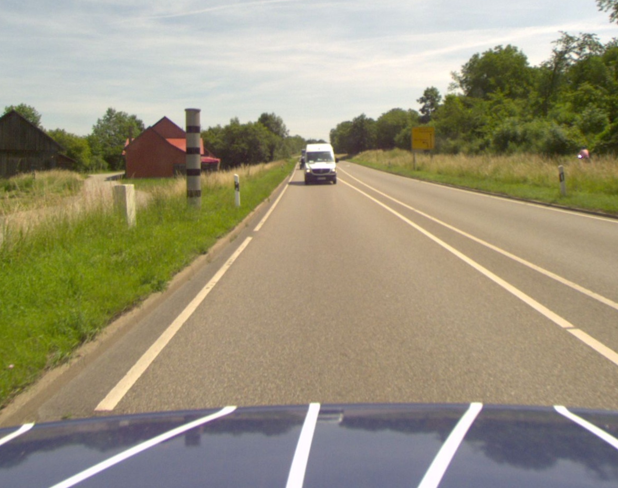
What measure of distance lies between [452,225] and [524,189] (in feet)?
27.5

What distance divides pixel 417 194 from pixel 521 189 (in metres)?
4.00

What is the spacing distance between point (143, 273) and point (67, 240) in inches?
96.2

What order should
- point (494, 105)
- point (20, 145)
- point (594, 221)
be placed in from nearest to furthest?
1. point (594, 221)
2. point (20, 145)
3. point (494, 105)

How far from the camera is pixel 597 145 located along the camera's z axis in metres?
32.9

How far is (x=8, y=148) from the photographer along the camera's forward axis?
5841 centimetres

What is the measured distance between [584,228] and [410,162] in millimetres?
36560

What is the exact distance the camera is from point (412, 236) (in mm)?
9969

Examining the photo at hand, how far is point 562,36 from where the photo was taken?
57.3 metres

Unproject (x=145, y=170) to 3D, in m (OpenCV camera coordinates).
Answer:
(-20.55, -9.42, 60.02)

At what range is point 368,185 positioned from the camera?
87.0 ft

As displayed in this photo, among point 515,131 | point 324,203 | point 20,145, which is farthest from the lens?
point 20,145

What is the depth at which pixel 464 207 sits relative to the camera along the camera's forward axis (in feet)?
49.7

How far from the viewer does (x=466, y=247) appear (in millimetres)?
8774

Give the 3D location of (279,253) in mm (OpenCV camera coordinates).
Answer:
(-522, 119, 9020)

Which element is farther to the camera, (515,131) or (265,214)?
(515,131)

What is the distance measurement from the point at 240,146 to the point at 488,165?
180 ft

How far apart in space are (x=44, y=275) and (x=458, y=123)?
65052 mm

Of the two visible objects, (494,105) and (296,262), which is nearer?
(296,262)

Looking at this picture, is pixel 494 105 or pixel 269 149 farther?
pixel 269 149

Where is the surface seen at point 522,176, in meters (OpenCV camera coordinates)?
(9.36, -2.99, 20.52)

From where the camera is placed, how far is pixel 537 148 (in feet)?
134

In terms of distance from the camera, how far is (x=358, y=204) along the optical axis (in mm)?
16937
